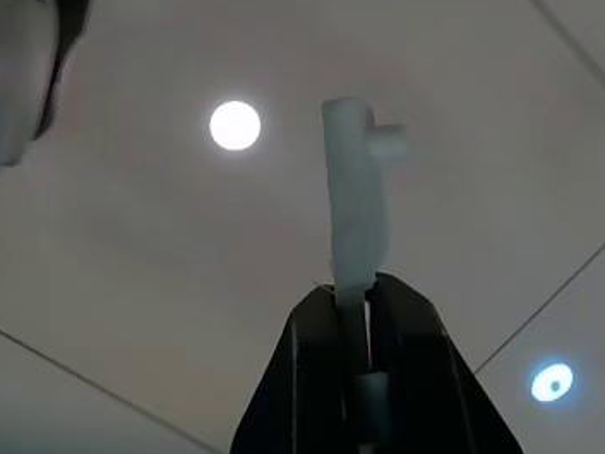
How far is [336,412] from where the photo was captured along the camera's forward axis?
2.99 inches

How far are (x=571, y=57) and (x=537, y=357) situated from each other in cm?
34.9

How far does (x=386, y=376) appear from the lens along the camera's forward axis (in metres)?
0.083

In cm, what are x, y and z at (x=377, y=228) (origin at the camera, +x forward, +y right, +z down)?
(10.0, 1.1, 0.0)

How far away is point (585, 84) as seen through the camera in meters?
0.719

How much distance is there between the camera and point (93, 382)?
0.762 metres

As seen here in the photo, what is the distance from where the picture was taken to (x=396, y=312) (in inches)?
3.47

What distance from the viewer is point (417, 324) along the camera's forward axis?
87 mm

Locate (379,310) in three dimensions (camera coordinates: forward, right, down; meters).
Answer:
(0.091, 0.010, 0.011)

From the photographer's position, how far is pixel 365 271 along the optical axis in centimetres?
9.7

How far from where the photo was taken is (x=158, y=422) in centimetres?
78.6

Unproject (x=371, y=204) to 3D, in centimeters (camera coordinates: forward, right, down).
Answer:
(10.1, 1.0, -0.3)

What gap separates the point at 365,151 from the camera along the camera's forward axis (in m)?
0.104
